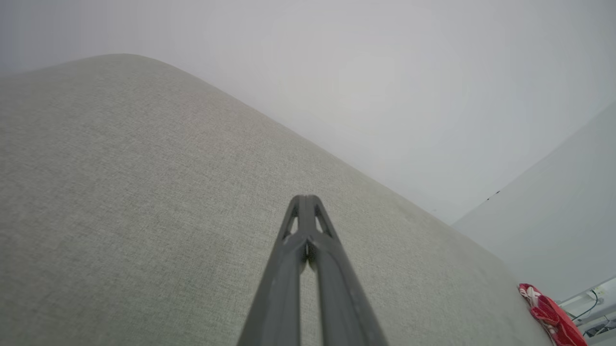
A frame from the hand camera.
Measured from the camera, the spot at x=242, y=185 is 25.8 centimetres away.
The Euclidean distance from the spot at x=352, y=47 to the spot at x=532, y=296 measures 60.6 centimetres.
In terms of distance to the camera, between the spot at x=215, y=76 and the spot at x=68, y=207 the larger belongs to the spot at x=215, y=76.
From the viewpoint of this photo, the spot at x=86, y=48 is 49.1 centimetres away.
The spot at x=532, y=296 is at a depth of 41.2 centimetres.
